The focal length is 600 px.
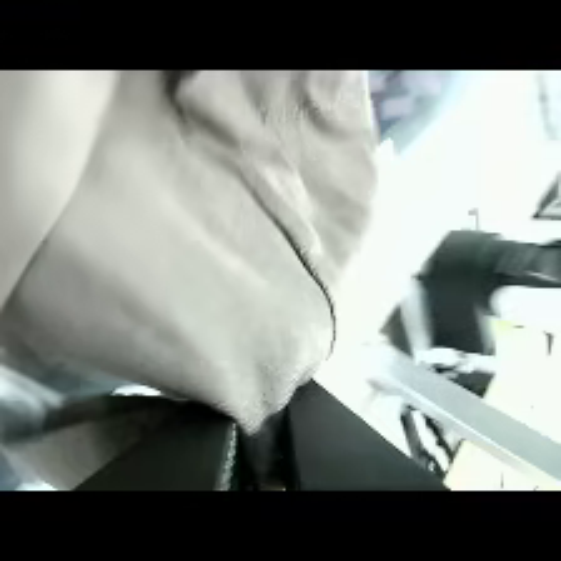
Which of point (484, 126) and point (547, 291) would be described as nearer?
point (547, 291)

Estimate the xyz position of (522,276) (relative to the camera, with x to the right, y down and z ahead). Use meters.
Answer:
(0.259, -0.014, 0.597)

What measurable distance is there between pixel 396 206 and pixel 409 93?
0.124 metres

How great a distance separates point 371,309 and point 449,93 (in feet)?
0.964

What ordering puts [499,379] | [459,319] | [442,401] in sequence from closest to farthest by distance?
[442,401], [459,319], [499,379]

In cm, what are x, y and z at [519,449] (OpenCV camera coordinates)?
(18.0, 11.1, 41.9)

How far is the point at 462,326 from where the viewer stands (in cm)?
66.1

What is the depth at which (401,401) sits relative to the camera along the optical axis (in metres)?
0.708

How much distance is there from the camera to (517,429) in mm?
434

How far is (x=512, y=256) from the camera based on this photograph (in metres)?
0.607

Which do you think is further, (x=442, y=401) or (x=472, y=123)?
(x=472, y=123)

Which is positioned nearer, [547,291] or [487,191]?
[547,291]

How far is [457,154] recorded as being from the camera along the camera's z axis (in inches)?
30.09

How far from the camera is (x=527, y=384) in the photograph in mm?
1010

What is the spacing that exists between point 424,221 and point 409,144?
3.62 inches

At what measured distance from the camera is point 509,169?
903mm

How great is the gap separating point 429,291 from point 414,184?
0.125 meters

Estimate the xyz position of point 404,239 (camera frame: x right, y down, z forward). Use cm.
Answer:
(15.9, -5.7, 67.1)

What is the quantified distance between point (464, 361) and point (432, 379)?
1.188 feet

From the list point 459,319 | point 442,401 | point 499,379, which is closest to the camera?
point 442,401

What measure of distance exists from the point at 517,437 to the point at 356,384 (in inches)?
8.68

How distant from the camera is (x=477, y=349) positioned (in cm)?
67.0

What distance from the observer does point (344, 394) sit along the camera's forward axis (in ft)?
2.026
